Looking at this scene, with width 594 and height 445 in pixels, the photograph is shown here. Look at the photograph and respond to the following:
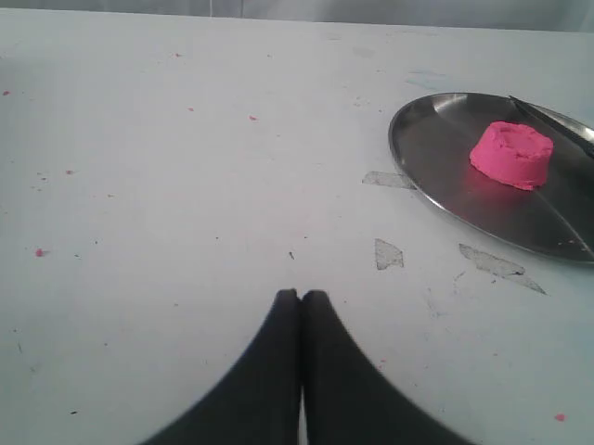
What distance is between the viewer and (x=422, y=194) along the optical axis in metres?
0.38

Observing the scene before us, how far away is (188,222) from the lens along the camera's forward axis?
0.33 m

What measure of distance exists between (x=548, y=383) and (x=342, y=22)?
2.134 feet

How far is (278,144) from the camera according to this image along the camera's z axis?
425 millimetres

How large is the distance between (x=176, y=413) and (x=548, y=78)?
2.089ft

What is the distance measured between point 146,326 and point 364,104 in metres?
0.35

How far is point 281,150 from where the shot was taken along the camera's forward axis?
0.42 m

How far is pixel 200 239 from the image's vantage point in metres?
0.31

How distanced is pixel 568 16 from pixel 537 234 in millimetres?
693

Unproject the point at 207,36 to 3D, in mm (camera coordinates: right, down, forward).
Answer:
(-120, -223, 619)

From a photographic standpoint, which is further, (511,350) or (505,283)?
(505,283)

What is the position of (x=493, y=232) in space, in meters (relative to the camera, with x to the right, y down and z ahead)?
(0.152, 0.024, 0.355)

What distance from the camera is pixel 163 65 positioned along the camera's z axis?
1.731 ft

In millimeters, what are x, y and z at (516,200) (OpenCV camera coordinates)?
(191, -1, 399)

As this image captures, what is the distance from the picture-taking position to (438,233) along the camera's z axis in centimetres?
35.5

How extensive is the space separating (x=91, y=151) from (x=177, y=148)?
6.8 centimetres

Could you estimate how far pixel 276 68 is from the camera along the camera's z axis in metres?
0.56

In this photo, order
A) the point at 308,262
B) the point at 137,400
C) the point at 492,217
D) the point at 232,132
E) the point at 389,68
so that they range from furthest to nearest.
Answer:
the point at 389,68, the point at 232,132, the point at 492,217, the point at 308,262, the point at 137,400

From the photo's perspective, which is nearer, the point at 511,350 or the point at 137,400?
the point at 137,400

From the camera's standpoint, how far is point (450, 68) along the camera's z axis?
2.045ft

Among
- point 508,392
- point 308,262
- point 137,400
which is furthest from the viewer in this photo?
point 308,262

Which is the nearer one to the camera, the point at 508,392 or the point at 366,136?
the point at 508,392

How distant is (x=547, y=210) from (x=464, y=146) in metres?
0.10
